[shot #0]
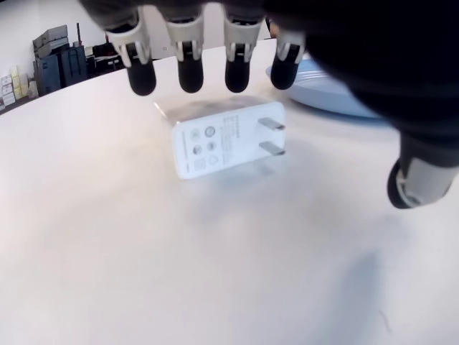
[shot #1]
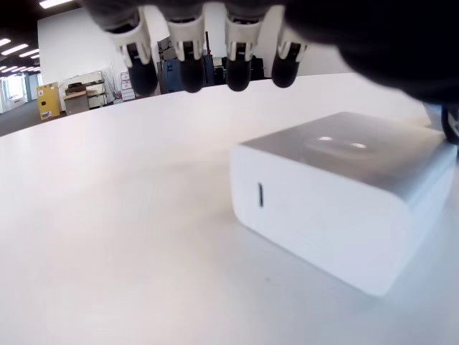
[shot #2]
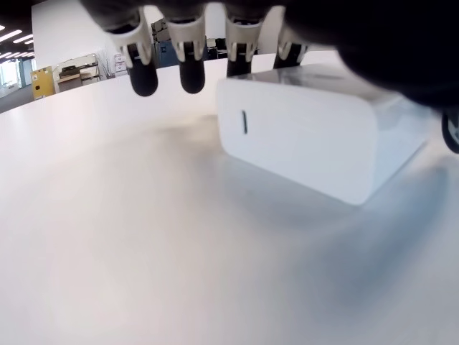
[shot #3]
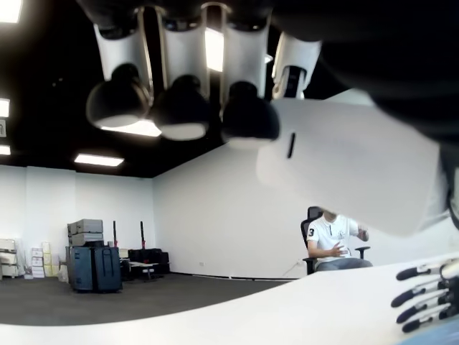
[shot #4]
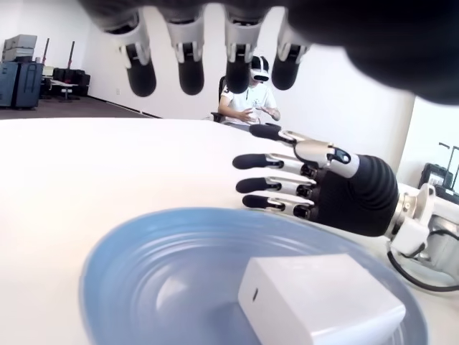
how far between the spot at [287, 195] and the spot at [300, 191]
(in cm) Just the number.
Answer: 1.5
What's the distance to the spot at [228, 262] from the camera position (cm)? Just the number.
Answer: 17.9
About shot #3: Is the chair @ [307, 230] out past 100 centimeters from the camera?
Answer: Yes
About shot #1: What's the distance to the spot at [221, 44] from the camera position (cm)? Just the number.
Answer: 614.0
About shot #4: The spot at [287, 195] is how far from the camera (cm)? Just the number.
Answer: 27.7
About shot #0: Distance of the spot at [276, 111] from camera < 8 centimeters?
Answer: No
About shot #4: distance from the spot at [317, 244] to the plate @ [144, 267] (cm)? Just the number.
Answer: 12.4
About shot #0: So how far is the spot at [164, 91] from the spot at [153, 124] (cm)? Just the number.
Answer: 10.8
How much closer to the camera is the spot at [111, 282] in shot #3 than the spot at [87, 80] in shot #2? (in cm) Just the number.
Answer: 99.1
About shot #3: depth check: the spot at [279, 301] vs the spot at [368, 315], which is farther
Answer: spot at [279, 301]
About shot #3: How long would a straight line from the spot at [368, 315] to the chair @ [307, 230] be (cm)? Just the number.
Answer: 239.2
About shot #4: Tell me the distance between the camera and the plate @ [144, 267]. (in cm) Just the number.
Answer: 14.8
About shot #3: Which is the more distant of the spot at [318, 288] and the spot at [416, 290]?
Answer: spot at [318, 288]
